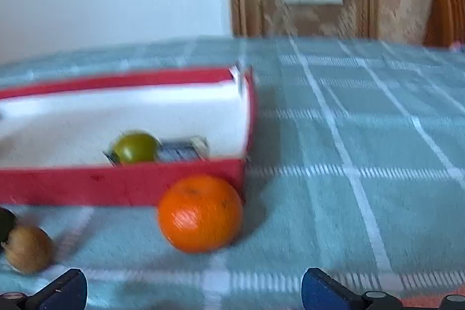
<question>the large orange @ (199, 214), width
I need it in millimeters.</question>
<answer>44 mm.</answer>
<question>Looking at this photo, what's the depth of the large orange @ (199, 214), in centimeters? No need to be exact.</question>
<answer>18 cm.</answer>
